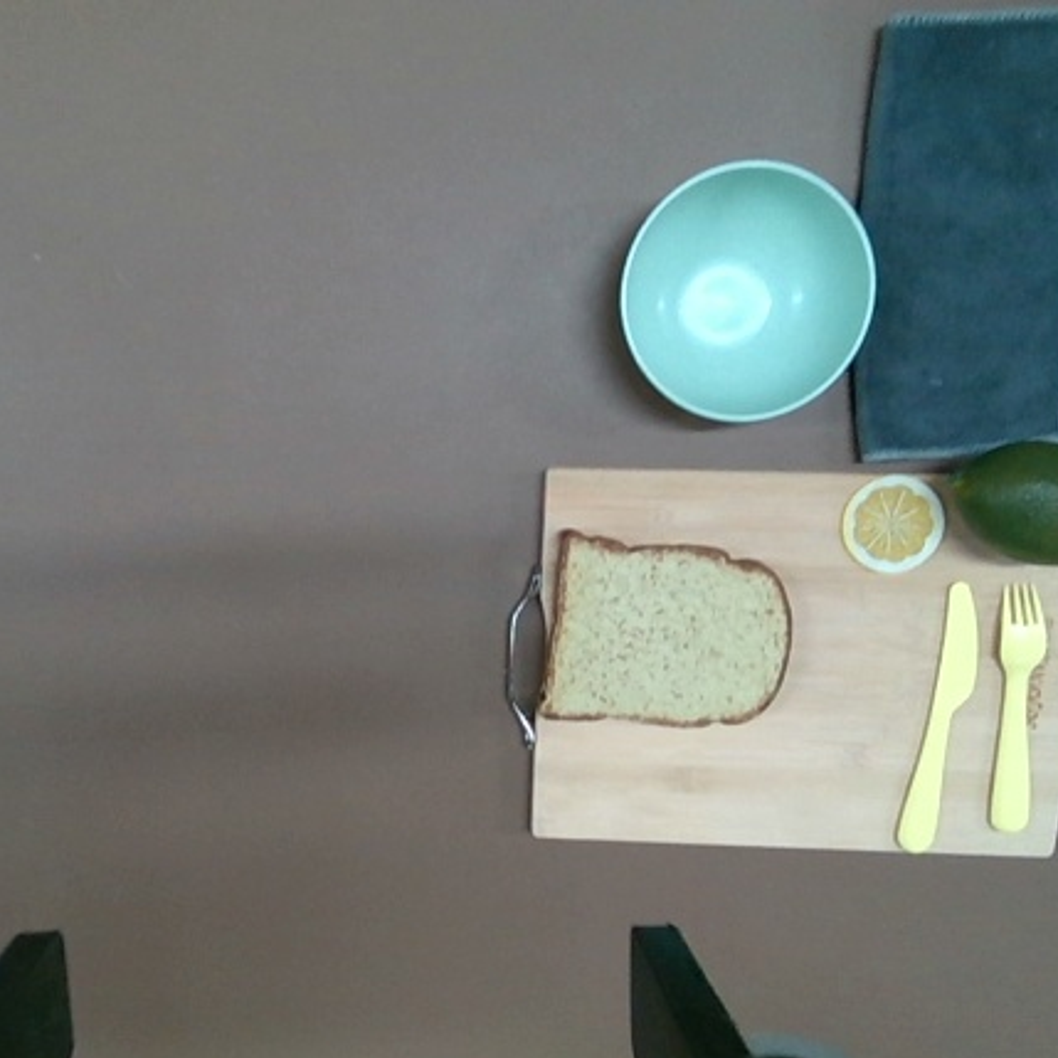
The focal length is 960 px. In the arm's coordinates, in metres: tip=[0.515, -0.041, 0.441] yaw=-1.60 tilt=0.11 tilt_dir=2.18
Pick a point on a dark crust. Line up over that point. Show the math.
Dark crust: pixel (570, 536)
Where the gripper would land: (453, 563)
Error right in the picture ≈ 0.072 m
Error up in the picture ≈ 0.018 m
Picture right, in the arm's axes = (cos(yaw), sin(yaw)) = (cos(-1.60), sin(-1.60)) = (-0.029, -1.000)
Picture up, in the arm's axes = (-sin(yaw), cos(yaw)) = (1.000, -0.029)
Move = error right × picture right + error up × picture up = 0.072 × (-0.029, -1.000) + 0.018 × (1.000, -0.029) = (0.016, -0.073) m
Goal = tip + move = (0.515, -0.041) + (0.016, -0.073) = (0.531, -0.114) m
Length of the move = √(0.016² + (-0.073)²) = 0.075 m
Already lined up (within 0.02 m)? 0.075 ≥ 0.02, so no
